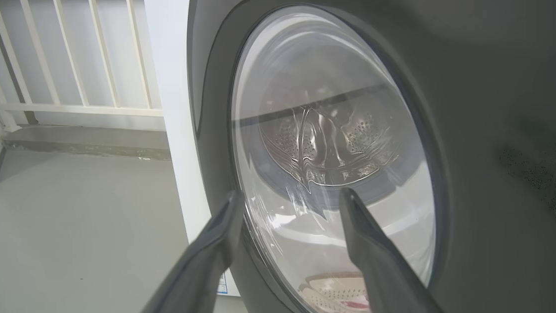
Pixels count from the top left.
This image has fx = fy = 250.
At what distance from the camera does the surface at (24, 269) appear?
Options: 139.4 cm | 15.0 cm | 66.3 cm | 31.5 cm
66.3 cm

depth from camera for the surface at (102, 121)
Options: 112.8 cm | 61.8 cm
112.8 cm

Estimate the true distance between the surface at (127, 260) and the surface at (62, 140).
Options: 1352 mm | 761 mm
761 mm

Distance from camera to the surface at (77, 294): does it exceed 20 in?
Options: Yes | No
Yes

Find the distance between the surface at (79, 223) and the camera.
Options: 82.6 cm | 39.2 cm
82.6 cm

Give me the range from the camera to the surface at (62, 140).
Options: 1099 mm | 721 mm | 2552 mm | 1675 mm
1099 mm

